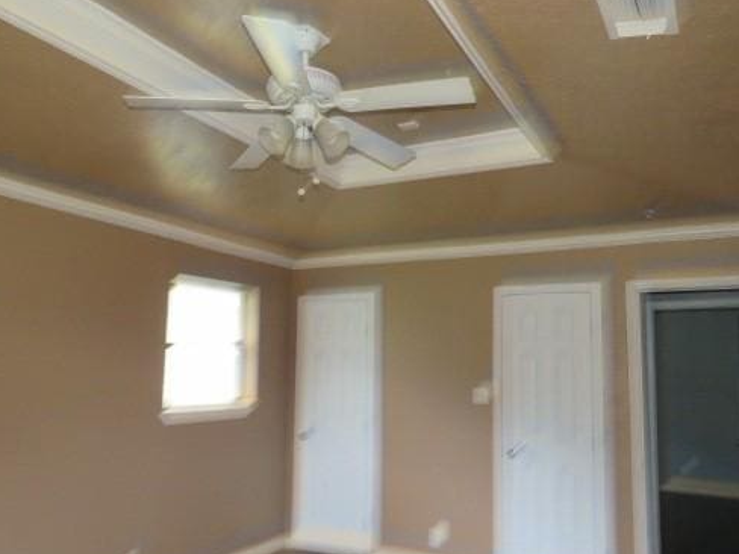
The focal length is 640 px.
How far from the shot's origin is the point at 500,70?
231 centimetres

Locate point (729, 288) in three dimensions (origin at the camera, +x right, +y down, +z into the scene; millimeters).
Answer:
(2246, 75, 4021)

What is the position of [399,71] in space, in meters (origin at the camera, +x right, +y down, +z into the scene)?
(0.12, -0.87, 2.74)

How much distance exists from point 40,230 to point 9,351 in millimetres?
677

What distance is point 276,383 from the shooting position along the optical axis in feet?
17.1

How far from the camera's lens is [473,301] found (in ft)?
15.6

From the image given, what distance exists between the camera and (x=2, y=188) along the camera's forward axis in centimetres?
327

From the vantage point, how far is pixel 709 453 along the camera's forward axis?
20.5 ft

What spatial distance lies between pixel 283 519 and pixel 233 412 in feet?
3.67

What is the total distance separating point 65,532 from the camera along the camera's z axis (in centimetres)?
343

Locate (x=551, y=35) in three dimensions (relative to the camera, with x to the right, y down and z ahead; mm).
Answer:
(574, -759, 2054)

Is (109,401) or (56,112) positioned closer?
(56,112)

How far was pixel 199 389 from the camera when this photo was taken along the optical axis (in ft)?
15.0

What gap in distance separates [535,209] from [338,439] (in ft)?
7.90

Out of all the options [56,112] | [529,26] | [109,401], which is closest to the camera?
[529,26]

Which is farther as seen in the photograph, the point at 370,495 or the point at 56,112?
the point at 370,495

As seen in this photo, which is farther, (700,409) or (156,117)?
(700,409)

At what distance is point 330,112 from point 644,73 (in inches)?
44.2

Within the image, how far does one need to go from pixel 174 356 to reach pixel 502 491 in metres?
2.47

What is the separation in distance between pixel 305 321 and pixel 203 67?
116 inches

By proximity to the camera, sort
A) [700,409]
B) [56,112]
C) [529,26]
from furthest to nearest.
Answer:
[700,409]
[56,112]
[529,26]

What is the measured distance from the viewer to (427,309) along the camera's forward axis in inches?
193

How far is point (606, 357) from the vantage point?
13.9ft
